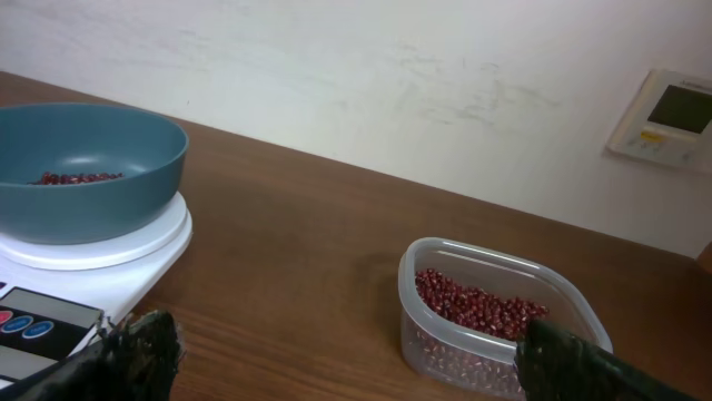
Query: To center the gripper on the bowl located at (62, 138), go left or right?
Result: The answer is left.
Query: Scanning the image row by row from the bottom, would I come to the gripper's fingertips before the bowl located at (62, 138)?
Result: Yes.
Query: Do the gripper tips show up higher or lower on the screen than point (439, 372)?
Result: The gripper tips are higher in the picture.
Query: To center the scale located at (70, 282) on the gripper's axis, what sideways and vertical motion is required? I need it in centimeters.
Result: It's 21.2 cm left and 9.6 cm down in the gripper's frame.
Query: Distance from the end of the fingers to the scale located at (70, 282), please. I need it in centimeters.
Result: It measures 27.4 cm.
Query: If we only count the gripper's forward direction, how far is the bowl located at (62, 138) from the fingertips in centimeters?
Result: 26.6 cm more.
